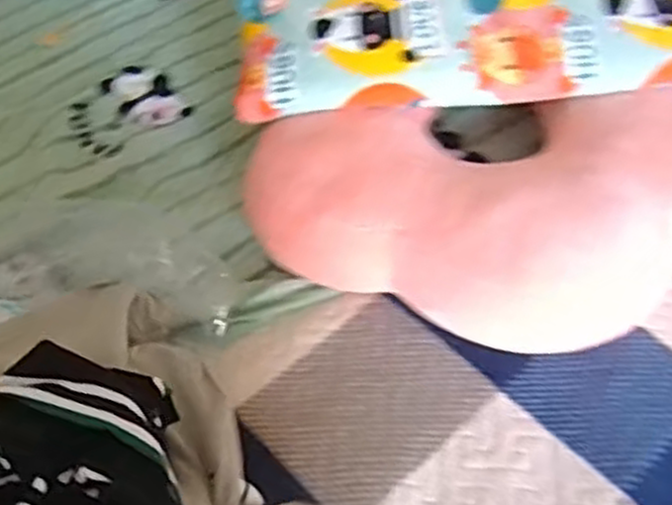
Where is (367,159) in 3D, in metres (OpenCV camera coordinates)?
(0.030, -0.085, 0.718)

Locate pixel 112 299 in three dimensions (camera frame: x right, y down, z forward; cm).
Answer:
(-18.7, 4.0, 65.5)

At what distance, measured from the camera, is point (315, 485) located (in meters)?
0.648

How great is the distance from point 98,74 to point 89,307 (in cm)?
49.8

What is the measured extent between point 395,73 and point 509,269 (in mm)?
257

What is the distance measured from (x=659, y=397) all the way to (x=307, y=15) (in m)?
0.528

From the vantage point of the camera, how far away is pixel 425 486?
0.637m

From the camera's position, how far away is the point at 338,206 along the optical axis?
0.714m

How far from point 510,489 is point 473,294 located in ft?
0.555

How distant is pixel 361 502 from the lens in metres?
0.632

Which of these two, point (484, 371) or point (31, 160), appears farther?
point (31, 160)

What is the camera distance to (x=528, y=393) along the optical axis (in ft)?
2.249

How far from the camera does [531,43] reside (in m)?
0.806

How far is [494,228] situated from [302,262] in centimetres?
18.8

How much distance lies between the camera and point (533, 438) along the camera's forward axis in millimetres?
658

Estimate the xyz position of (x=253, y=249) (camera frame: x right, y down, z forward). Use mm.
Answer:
(-86, -3, 822)

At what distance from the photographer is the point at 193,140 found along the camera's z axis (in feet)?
3.137

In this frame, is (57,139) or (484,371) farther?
(57,139)

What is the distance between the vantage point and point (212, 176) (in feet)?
2.957

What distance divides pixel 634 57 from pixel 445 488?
0.466 m
